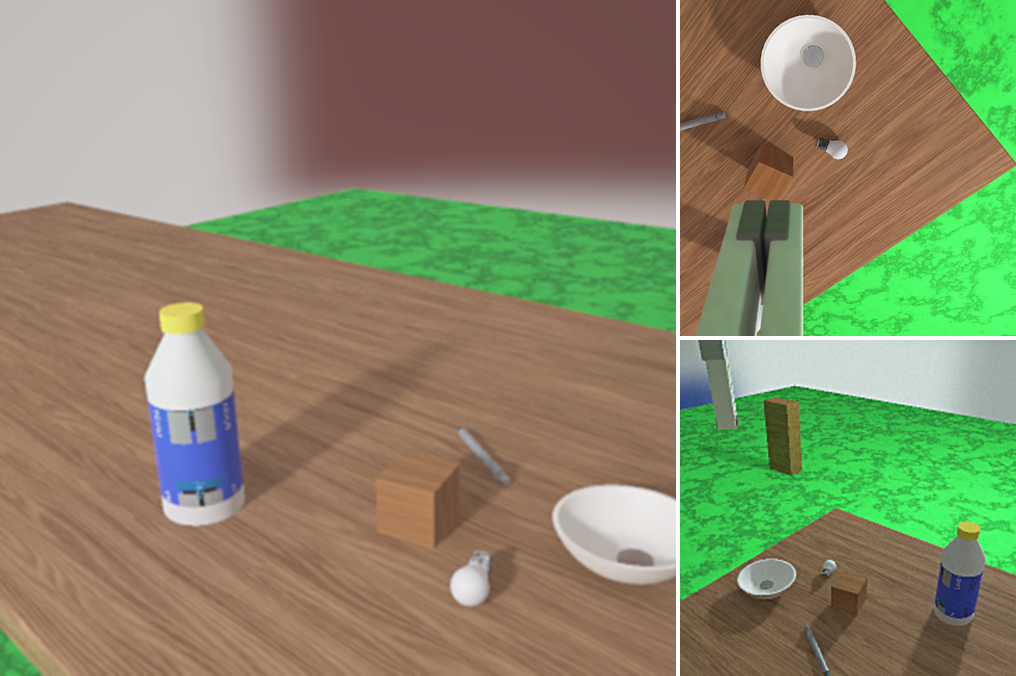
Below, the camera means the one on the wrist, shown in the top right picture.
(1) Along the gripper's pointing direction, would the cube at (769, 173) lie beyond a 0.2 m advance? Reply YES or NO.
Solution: YES.
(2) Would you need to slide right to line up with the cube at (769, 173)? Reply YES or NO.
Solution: NO.
